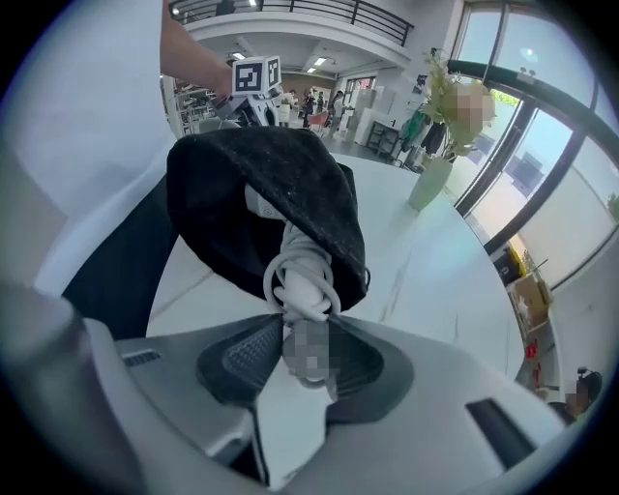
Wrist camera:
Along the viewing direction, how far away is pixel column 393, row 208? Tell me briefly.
The distance from the camera to pixel column 393, row 208 is 0.276m.
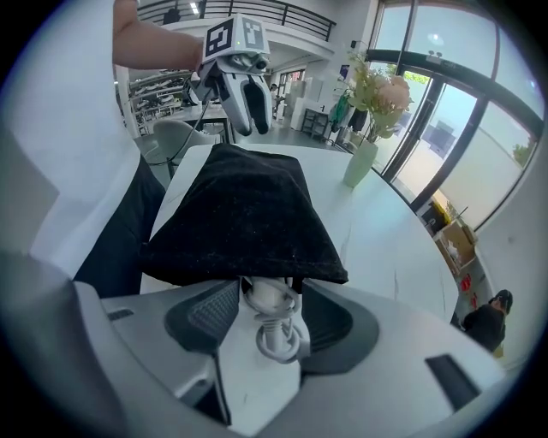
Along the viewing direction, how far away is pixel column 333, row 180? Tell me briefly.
The distance from the camera to pixel column 333, row 180 is 0.333m.
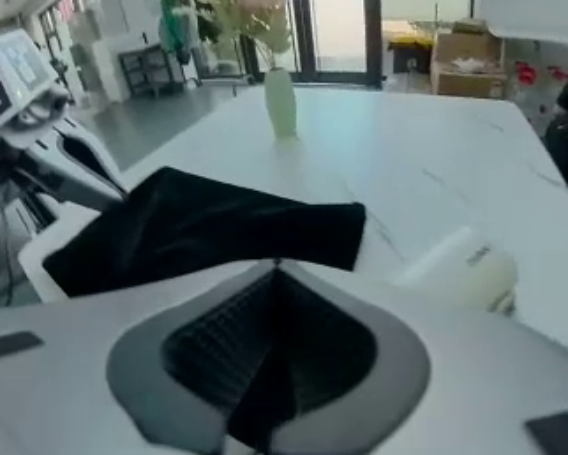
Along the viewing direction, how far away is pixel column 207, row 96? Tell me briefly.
The distance from the camera to pixel column 207, row 96 is 3.018m.
